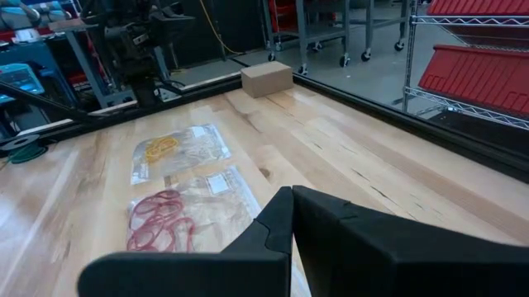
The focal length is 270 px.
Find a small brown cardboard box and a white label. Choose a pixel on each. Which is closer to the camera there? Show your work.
Small brown cardboard box: at (267, 77), depth: about 63.6 cm
White label: at (217, 182), depth: about 36.8 cm
Depths: 36.8 < 63.6
Closer: white label
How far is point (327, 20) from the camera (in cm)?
357.9
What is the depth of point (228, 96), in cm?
66.7
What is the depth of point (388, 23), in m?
3.381
